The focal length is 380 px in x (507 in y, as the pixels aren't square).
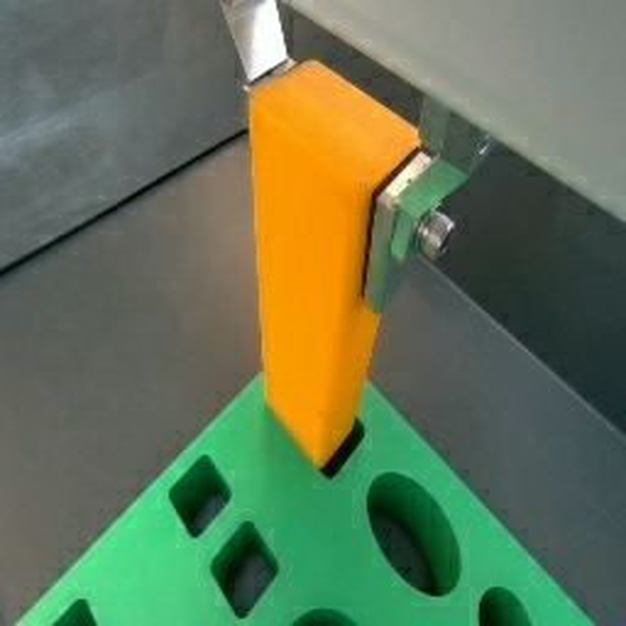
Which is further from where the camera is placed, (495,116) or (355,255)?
(355,255)

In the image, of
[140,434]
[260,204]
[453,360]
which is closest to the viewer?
[260,204]

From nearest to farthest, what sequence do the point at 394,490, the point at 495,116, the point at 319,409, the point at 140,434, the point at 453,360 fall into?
the point at 495,116
the point at 319,409
the point at 394,490
the point at 140,434
the point at 453,360

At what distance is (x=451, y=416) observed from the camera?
288 millimetres

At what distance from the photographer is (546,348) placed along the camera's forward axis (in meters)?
0.31

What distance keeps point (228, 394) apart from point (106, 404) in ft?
0.30

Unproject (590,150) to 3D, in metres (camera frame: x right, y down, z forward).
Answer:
(0.048, -0.020, 0.063)

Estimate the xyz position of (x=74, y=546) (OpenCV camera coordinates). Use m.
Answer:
(-0.145, 0.110, 0.237)

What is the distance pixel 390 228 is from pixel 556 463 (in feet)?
0.82

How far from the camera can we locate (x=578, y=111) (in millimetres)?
62

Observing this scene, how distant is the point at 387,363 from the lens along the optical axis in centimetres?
30.9

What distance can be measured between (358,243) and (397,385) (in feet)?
0.66

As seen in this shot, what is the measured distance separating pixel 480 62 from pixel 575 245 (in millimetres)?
259

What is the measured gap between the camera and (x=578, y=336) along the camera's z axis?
28.7 cm

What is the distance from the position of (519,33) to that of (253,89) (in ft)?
0.26

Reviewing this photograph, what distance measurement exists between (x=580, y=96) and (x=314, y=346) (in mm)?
109

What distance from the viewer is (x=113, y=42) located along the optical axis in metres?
0.38

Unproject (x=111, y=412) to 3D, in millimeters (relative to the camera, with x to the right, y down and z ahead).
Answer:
(-144, 55, 280)

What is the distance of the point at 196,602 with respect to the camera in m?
0.18

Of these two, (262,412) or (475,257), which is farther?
(475,257)

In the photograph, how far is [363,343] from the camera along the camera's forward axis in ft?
0.53

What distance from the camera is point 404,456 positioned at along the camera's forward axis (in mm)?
220
